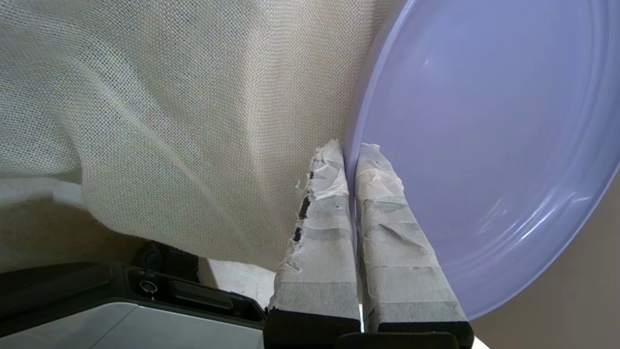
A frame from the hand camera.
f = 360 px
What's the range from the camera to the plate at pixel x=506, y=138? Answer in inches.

It's about 7.7 inches away.

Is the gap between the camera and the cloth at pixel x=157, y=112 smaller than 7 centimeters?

no

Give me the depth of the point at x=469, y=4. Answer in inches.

Approximately 5.8 inches.

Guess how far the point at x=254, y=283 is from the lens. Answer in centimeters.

The point at x=254, y=283 sits about 76.8 centimeters away.

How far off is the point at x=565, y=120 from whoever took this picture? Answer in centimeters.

Close to 20.6 centimeters.

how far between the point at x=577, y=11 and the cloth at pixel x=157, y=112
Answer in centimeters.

roughly 20.1 centimeters

